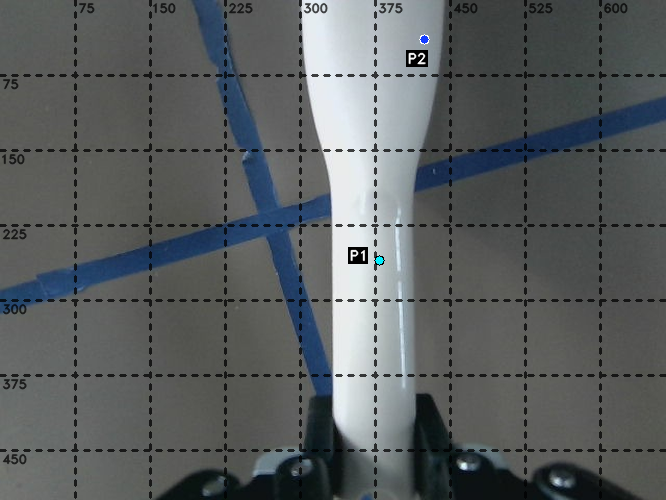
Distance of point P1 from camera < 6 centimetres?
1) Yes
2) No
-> 2
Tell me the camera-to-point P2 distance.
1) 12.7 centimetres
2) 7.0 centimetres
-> 1
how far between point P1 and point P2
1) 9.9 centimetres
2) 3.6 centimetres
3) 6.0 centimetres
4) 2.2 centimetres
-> 3
